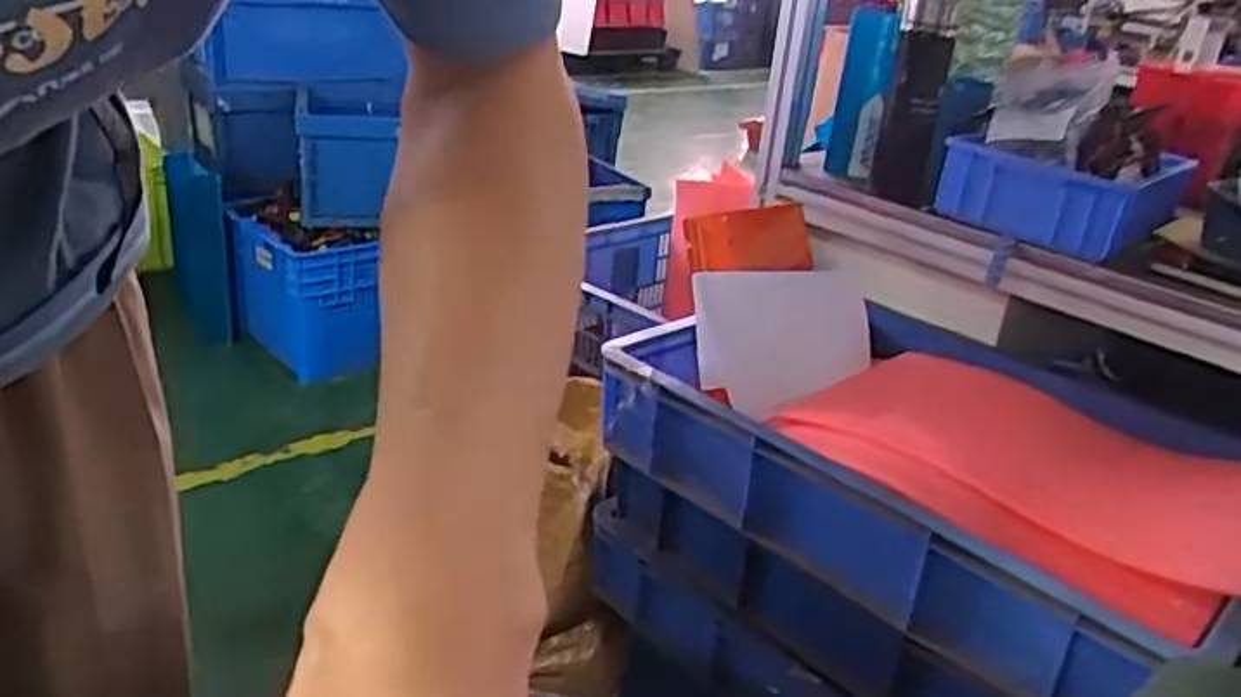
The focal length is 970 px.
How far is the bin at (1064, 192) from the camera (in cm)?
103.1
